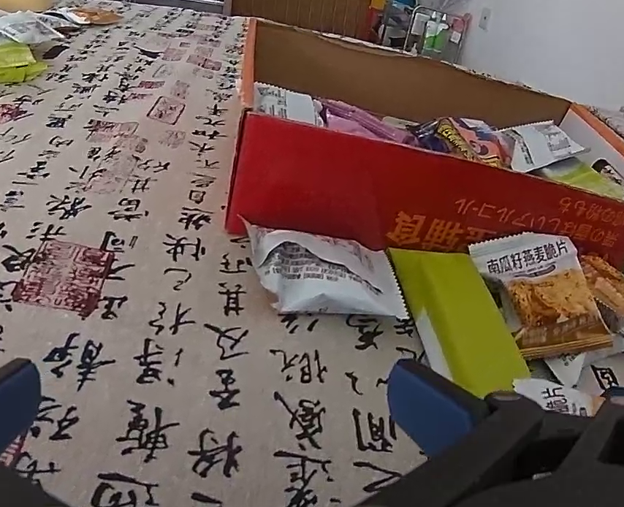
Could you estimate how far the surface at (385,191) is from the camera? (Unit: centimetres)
Depth: 27.4 centimetres.
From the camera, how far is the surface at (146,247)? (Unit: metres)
It's roughly 0.261 metres from the lens.
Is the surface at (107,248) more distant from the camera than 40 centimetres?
no
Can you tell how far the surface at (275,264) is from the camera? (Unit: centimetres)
The surface at (275,264) sits about 23.9 centimetres away.
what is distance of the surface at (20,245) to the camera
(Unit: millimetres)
Maybe 235 millimetres.
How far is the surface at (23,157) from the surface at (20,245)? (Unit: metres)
Somewhere around 0.093 metres.
